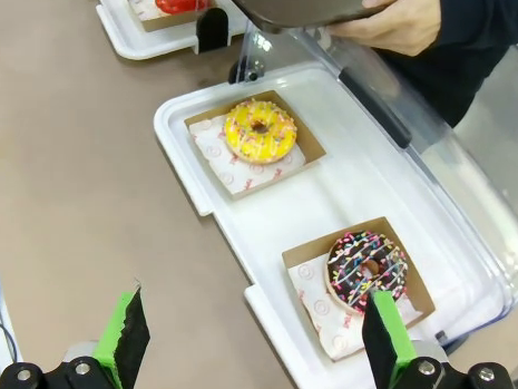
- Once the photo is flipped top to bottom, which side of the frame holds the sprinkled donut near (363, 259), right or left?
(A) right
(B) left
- (A) right
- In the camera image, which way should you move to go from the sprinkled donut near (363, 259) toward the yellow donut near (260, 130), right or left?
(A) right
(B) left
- (B) left
